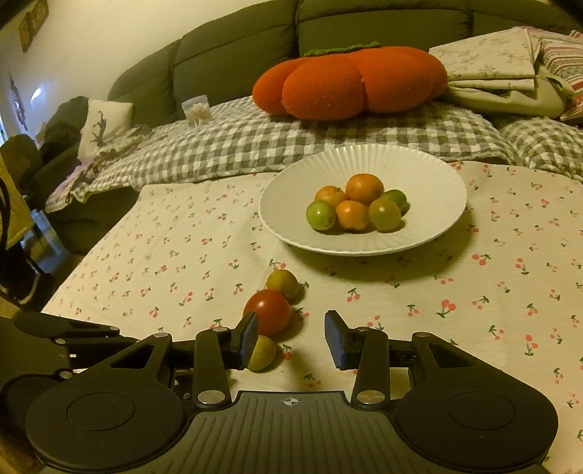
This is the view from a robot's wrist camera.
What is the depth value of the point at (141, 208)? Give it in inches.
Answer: Roughly 18.8 inches from the viewpoint.
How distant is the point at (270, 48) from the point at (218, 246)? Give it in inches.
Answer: About 32.8 inches.
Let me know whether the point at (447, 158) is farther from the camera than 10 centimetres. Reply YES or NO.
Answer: YES
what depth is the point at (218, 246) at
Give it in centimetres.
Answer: The point at (218, 246) sits about 31.0 centimetres away.
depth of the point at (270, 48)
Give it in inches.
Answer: Roughly 29.7 inches from the viewpoint.
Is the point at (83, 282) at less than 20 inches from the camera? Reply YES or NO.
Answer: YES
